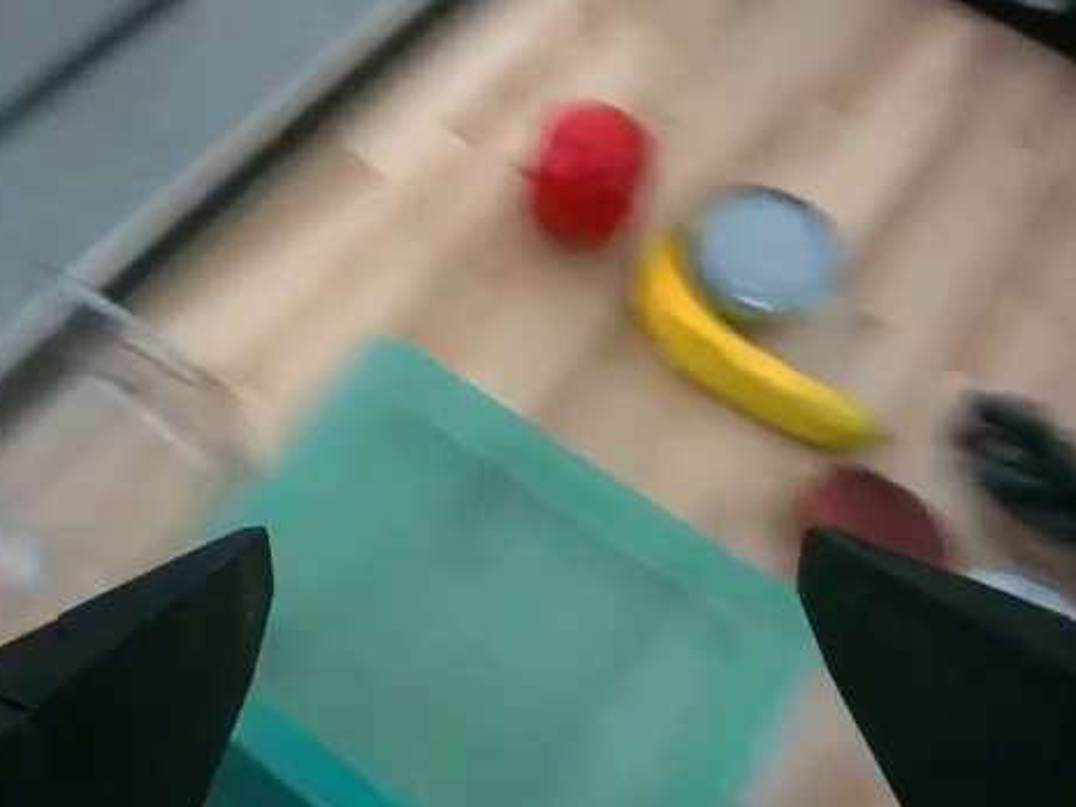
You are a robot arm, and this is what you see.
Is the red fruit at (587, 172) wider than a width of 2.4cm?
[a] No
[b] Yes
[b] Yes
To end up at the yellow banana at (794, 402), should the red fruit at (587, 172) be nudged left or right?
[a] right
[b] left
[a] right
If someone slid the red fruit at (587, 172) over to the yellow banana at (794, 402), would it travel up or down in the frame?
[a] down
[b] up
[a] down
